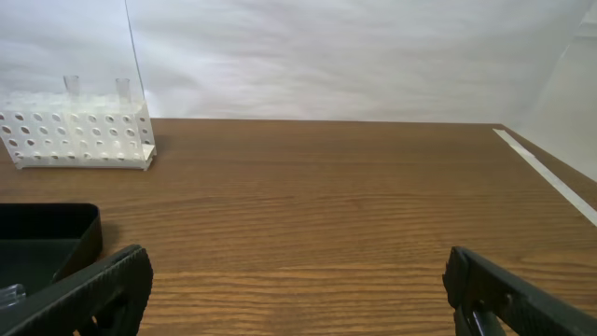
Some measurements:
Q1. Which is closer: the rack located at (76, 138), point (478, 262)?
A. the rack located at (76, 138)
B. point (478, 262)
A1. B. point (478, 262)

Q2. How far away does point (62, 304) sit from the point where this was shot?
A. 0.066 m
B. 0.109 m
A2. A. 0.066 m

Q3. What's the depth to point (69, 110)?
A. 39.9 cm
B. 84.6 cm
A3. A. 39.9 cm

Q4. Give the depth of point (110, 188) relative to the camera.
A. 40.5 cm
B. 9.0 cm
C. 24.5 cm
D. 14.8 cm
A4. A. 40.5 cm

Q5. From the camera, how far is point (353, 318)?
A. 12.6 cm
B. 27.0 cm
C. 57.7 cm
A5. B. 27.0 cm

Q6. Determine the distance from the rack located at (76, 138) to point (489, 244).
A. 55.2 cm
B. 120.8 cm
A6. A. 55.2 cm

